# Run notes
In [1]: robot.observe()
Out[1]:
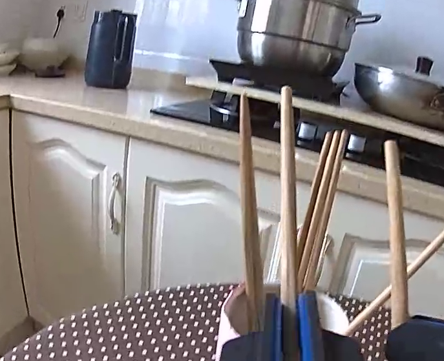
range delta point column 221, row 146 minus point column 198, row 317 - 33.1 centimeters
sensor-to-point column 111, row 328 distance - 34.7 centimeters
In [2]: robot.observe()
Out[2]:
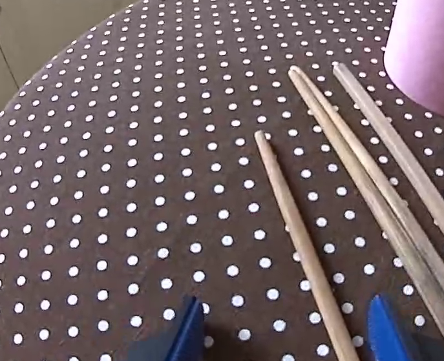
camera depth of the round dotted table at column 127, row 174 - 16.9 centimeters
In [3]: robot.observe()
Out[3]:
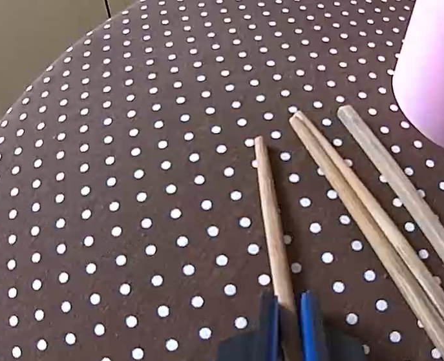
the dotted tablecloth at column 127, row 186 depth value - 16.0 centimeters
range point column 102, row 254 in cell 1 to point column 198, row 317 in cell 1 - 60.6 centimeters
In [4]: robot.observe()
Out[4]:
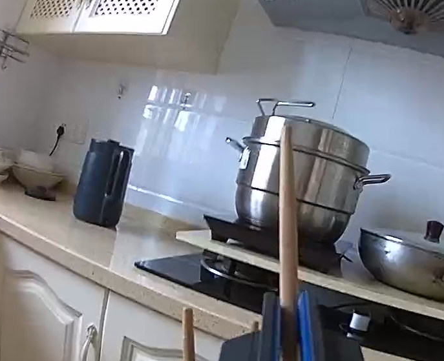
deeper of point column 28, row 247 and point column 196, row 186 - point column 196, row 186
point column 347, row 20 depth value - 105.8 centimeters
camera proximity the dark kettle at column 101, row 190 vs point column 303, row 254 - point column 303, row 254
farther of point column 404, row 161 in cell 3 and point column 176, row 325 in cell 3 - point column 404, row 161 in cell 3
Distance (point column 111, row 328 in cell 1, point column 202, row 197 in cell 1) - 43.8 centimeters
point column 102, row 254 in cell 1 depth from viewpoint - 92.5 centimeters
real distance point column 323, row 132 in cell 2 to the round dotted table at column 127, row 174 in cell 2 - 8.9 centimeters
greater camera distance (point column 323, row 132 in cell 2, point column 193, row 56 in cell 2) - point column 193, row 56 in cell 2
